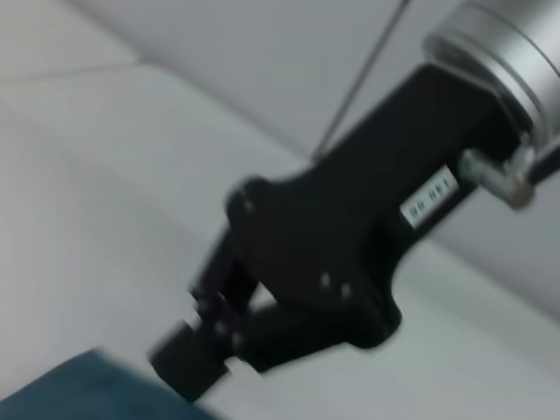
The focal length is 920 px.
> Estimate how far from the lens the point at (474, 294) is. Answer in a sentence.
Seen from the camera, the point at (474, 294) lies at a depth of 74.1 cm.
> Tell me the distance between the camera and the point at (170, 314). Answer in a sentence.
The point at (170, 314) lies at roughly 49.0 cm from the camera.
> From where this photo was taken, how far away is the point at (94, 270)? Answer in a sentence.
The point at (94, 270) has a depth from the camera of 49.0 cm.
